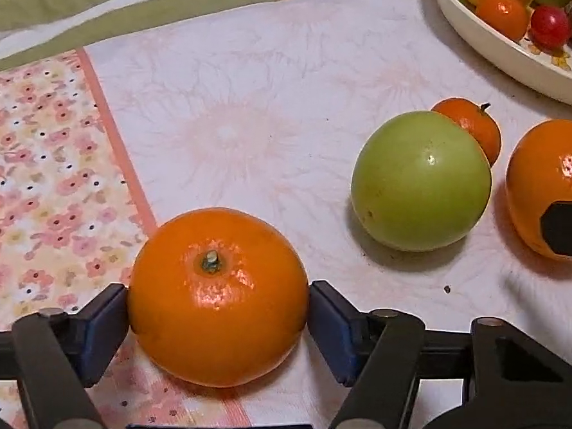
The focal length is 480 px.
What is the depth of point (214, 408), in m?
0.151
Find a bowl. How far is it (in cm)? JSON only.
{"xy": [568, 76], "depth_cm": 20.8}
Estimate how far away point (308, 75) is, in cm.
25.5
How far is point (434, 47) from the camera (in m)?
0.272
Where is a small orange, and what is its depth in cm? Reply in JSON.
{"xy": [218, 294], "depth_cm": 12.8}
